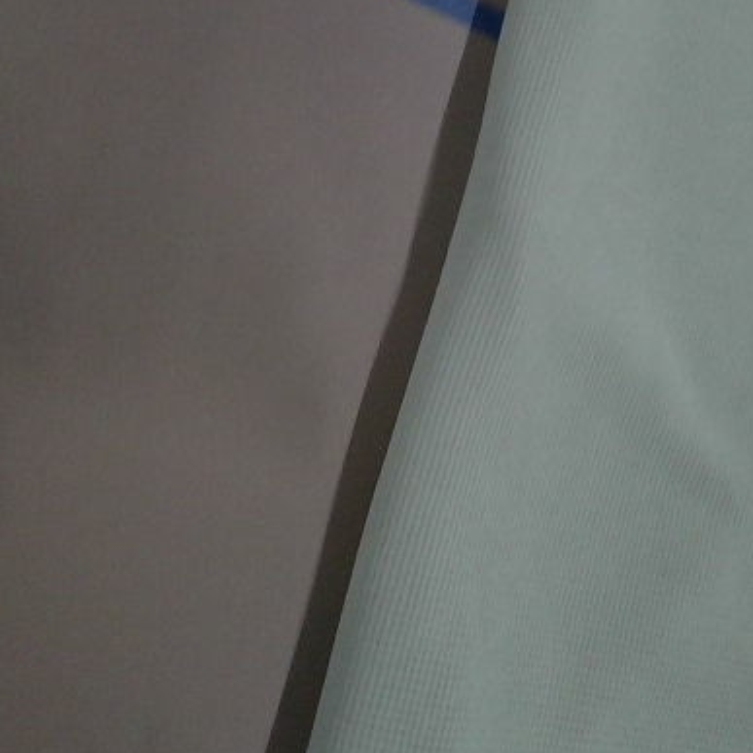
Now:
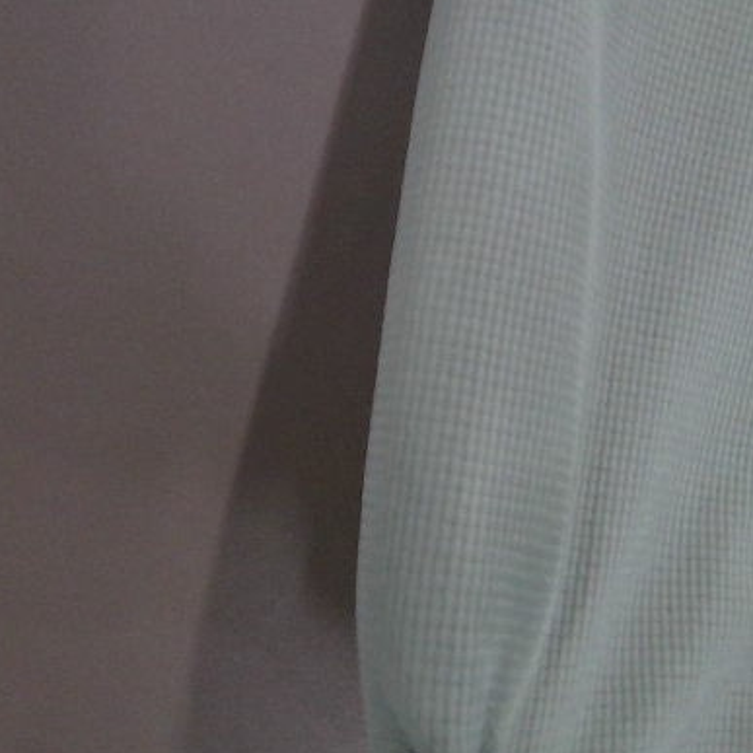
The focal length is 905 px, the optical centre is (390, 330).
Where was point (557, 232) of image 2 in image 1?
out of view
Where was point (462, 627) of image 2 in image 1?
out of view
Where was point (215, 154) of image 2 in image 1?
[186, 722]
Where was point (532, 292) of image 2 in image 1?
out of view
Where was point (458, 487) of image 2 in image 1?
out of view
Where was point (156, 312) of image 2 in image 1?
out of view
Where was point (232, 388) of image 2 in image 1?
out of view
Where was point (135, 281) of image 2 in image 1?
out of view
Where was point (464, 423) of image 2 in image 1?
out of view
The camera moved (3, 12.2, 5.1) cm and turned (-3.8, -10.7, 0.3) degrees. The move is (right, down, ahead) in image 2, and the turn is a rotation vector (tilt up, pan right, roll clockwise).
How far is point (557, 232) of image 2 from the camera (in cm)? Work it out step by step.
In image 1: out of view, so can't triangulate
Depth by eye ~ 17.2 cm
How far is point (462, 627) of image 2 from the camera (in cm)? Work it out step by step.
In image 1: out of view, so can't triangulate
Depth by eye ~ 15.5 cm
